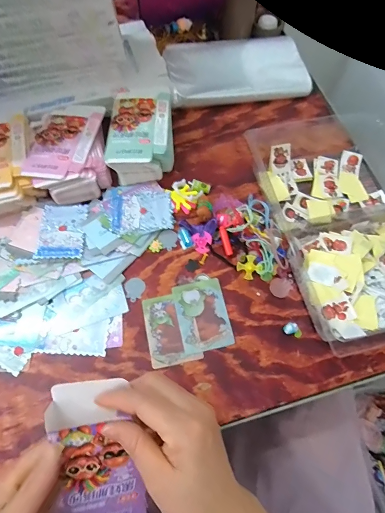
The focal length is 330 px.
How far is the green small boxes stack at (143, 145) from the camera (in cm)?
49.6
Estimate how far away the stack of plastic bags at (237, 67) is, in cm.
58.8
